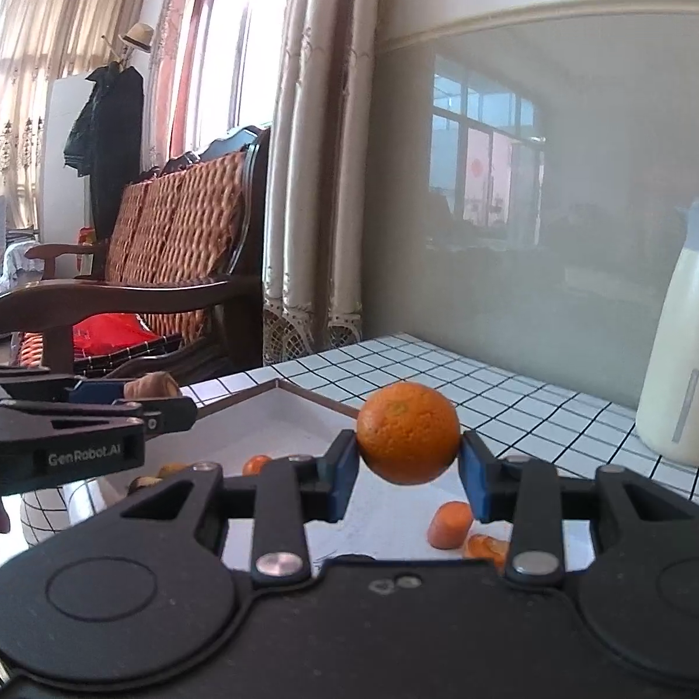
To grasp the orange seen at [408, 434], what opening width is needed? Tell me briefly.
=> Somewhere near 3.2 centimeters.
